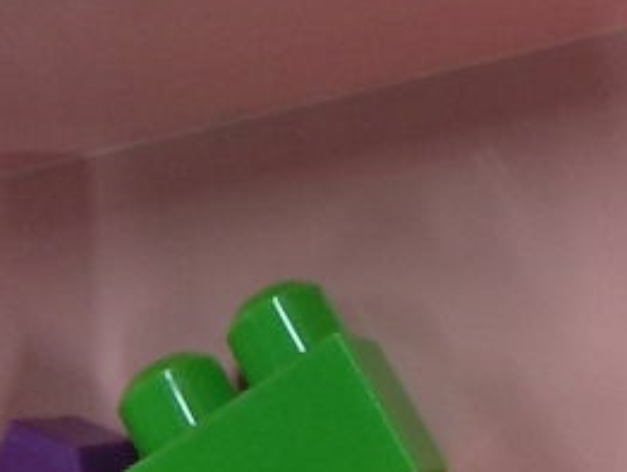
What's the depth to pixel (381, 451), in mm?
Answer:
~253 mm
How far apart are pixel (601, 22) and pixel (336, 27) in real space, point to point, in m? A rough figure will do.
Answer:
~0.07 m
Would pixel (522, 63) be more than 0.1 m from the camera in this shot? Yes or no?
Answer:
yes
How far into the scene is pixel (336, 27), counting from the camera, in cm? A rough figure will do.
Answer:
~26 cm
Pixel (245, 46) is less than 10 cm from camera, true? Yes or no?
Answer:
no
